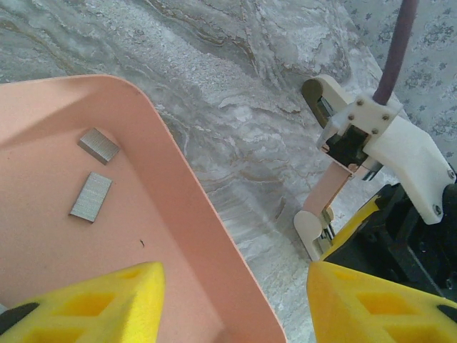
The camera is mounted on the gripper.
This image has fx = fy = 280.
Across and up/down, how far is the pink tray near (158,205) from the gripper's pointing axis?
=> left by 4.8 cm and down by 2.2 cm
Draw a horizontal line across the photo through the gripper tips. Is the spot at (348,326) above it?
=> no
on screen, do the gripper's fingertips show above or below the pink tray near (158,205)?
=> below
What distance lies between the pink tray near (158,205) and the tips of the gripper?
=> 9.4 cm
